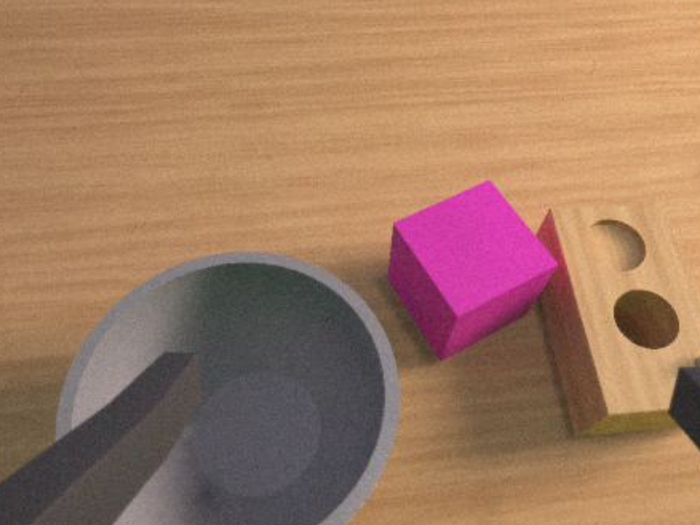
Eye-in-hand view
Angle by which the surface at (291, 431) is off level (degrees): 0°
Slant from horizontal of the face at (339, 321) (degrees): 76°
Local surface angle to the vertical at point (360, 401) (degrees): 29°
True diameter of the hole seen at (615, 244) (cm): 2.5 centimeters
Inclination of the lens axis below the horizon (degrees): 59°
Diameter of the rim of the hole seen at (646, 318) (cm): 2.5 centimeters
